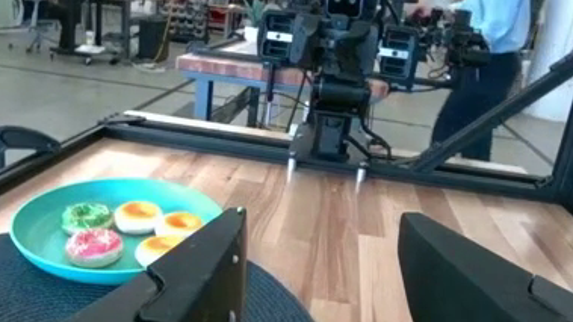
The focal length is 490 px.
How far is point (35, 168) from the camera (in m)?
0.635
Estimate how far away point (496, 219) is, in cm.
68.0
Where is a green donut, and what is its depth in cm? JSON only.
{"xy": [85, 215], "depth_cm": 49.9}
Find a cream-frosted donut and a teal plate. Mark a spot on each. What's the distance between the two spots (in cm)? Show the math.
Cream-frosted donut: pixel (96, 245), depth ≈ 44.7 cm
Teal plate: pixel (38, 236), depth ≈ 47.7 cm
Offset in the image plane ≈ 6.8 cm
Depth offset = 47.7 − 44.7 = 3.0 cm
Straight-line distance = √(offset in the image plane² + depth offset²) = √(6.8² + 3.0²) = 7.4 cm
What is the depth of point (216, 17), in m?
4.527
